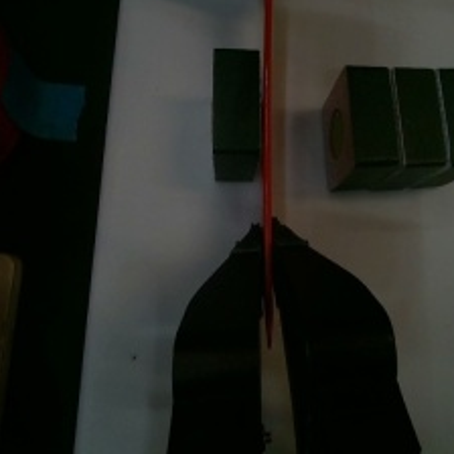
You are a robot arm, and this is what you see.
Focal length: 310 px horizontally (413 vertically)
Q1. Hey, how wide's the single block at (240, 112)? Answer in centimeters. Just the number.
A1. 1.9

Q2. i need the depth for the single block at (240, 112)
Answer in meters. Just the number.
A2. 0.126

